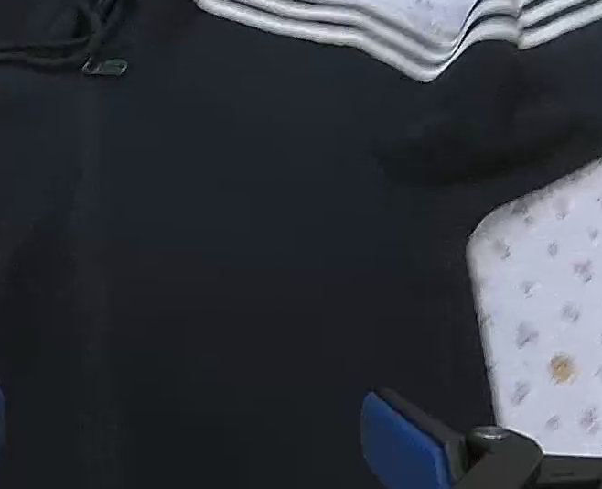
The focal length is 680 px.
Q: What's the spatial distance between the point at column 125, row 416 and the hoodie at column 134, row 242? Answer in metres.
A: 0.111
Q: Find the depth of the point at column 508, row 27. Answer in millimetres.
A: 490
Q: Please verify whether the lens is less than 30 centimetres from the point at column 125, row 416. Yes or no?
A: no
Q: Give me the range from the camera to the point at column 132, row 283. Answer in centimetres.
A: 41.5
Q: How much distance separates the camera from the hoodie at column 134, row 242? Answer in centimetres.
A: 42.6
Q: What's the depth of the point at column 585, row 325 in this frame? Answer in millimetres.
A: 466
